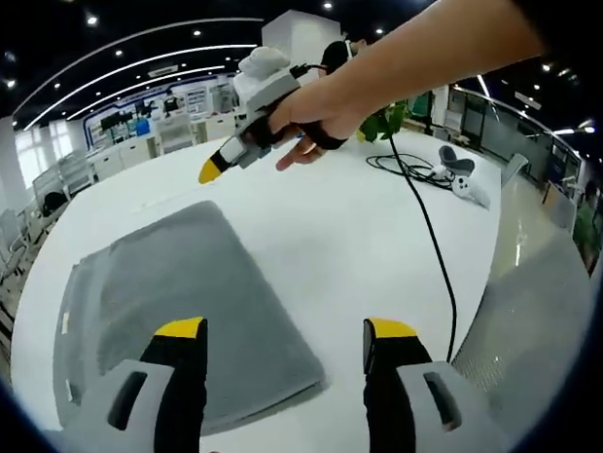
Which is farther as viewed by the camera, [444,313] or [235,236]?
[235,236]

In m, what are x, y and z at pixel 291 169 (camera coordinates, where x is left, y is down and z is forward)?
(0.028, -0.158, 0.554)

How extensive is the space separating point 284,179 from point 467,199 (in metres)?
0.524

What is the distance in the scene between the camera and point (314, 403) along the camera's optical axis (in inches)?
5.09

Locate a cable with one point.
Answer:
(438,251)

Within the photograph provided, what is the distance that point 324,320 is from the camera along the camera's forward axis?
202mm

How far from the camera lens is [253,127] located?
0.704 feet

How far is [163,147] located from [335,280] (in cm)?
279.4

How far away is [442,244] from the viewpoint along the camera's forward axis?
0.991ft

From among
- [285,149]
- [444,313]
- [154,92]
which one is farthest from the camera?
[154,92]

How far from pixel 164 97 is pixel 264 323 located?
6.807 m

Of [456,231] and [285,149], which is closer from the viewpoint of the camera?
[456,231]

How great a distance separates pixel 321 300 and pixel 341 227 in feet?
0.482

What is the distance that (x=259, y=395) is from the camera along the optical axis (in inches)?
5.27

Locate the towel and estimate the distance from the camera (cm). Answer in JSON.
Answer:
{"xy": [174, 302], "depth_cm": 20.7}

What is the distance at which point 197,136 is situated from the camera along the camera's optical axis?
234.5 cm

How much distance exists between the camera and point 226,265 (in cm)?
26.4

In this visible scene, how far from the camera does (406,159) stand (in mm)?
688

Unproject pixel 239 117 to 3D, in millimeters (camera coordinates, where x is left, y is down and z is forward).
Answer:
(879, -1579, 2601)
